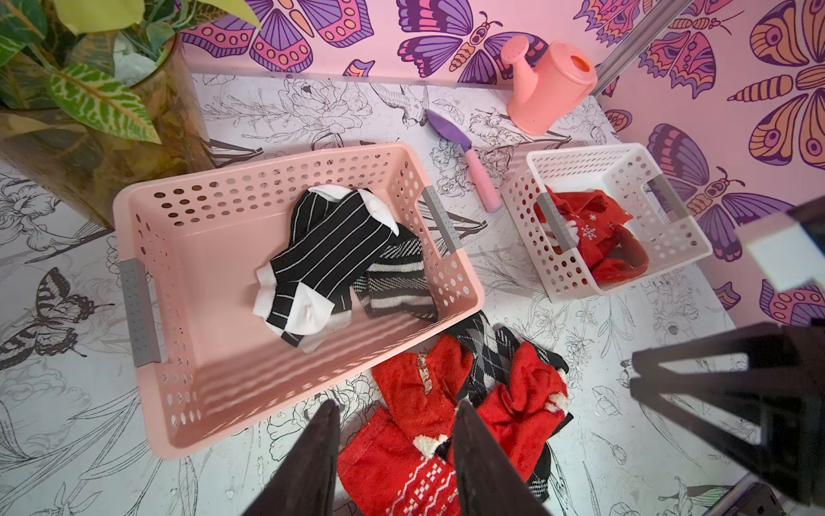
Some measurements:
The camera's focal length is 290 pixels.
Which wording, farther from or closer to, turns 'the red sock at 415,388 is ___ the lens than the pink handle at 469,155' into an incorrect statement?
(A) closer to
(B) farther from
B

Compared with the red sock at 415,388, does the pink handle at 469,155 have more room between it and the photo's bottom edge?
(A) no
(B) yes
B

Suppose a radar at the camera lens pinged once. Would the echo off the pink handle at 469,155 arrive before the echo off the red sock at 415,388?
(A) yes
(B) no
B

Looking from the bottom of the picture upward, is the pink handle at 469,155 seen later than the red sock at 415,388?
(A) yes
(B) no
A

Suppose a check flags an error unless the pink handle at 469,155 sits left of the gripper from the camera's view. Would the check pass?
(A) no
(B) yes
A

